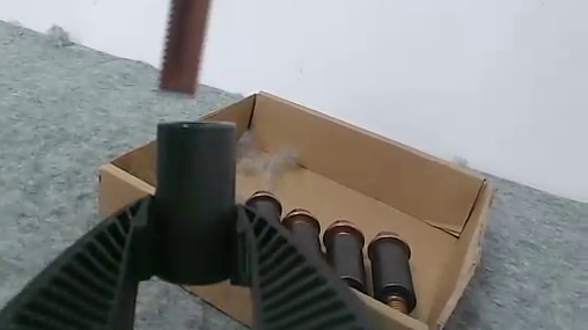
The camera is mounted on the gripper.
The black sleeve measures 2 cm across.
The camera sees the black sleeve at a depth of 12 cm.
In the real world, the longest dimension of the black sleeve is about 4 cm.
